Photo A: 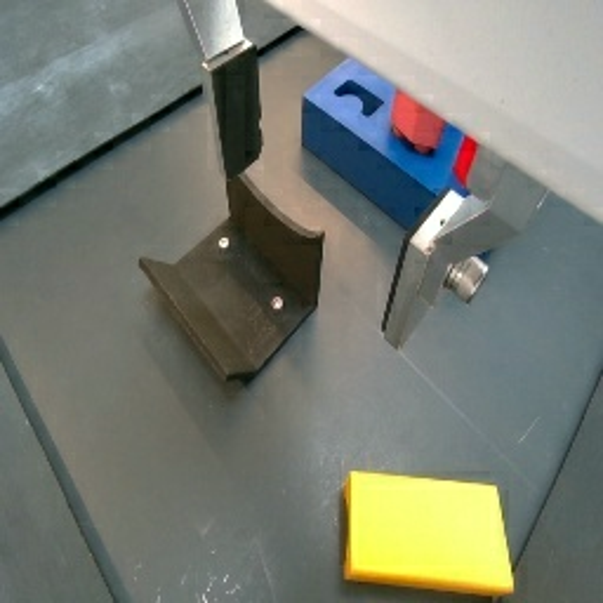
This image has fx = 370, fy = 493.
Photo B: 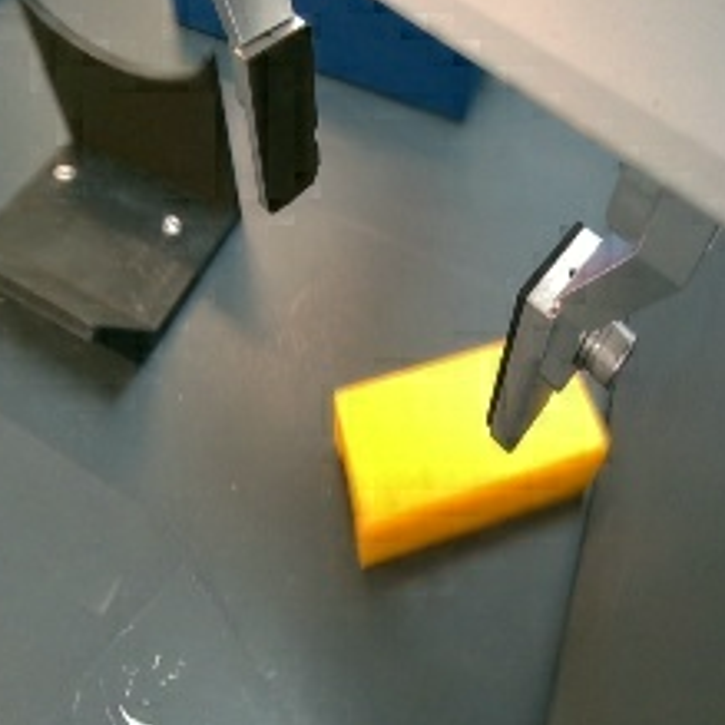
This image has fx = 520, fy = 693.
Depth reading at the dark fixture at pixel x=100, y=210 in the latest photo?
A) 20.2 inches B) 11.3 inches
B
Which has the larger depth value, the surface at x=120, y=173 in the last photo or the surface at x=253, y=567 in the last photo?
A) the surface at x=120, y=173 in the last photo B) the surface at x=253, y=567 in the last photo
A
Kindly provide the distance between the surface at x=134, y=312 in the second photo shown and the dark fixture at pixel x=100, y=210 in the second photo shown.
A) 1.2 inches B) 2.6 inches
B
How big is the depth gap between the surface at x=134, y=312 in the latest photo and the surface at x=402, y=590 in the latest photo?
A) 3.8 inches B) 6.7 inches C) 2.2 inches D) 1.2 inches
C
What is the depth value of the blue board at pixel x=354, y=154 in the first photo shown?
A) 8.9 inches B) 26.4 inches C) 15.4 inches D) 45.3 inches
C
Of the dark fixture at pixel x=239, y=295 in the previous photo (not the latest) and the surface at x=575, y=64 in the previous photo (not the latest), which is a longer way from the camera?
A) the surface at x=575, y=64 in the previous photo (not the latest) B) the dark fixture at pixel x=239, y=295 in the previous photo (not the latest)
B
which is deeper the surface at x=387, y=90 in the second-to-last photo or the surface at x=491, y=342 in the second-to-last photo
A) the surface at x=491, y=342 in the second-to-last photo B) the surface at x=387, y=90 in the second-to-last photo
B
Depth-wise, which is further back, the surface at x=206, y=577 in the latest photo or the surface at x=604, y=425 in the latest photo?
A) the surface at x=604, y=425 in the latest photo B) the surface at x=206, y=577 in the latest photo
A
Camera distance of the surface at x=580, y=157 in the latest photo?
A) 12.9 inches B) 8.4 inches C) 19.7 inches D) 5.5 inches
A
